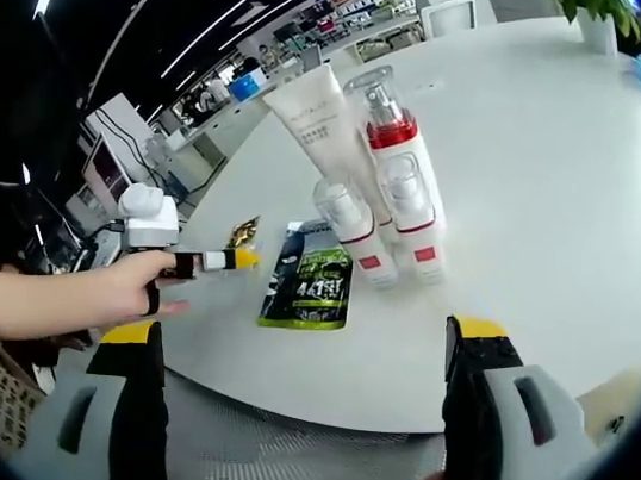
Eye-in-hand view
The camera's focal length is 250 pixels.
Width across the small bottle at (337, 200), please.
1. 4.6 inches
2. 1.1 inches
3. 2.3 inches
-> 2.
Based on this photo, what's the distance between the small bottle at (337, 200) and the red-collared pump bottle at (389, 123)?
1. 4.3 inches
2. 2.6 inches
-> 2.
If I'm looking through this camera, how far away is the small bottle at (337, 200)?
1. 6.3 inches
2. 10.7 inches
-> 1.
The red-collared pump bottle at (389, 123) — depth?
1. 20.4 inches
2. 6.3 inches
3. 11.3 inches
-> 2.
